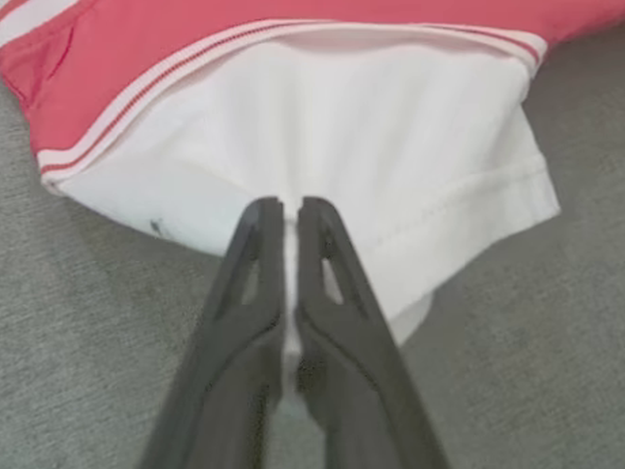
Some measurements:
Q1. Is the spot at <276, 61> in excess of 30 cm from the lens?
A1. Nope.

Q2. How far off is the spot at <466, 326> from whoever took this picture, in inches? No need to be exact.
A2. 8 in.

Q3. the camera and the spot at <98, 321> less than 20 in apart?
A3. Yep.

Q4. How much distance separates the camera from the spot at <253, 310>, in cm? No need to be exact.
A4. 8 cm.

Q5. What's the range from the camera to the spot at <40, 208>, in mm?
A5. 200 mm.

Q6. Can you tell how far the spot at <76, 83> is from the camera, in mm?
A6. 205 mm.

